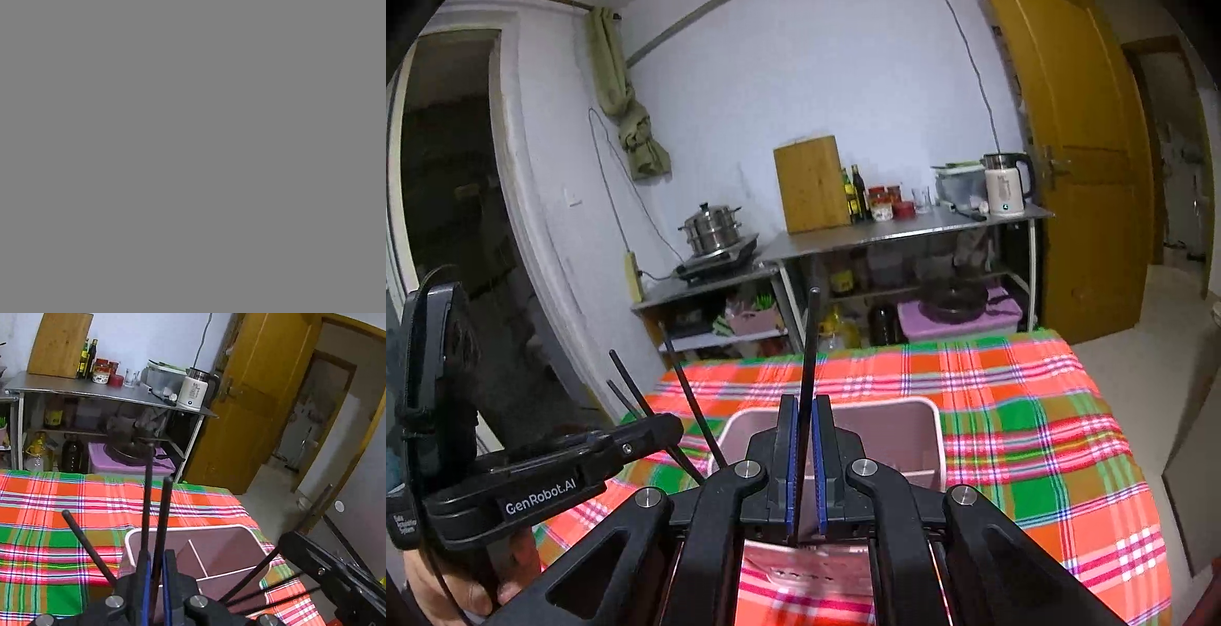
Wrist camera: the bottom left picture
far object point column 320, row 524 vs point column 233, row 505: point column 320, row 524
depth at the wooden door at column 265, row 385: 1.6 meters
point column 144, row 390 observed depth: 1.4 meters
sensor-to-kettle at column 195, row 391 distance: 1.2 meters
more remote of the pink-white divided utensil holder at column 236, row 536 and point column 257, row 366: point column 257, row 366
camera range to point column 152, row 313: 1.2 meters
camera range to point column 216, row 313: 1.4 meters
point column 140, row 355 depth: 1.4 meters
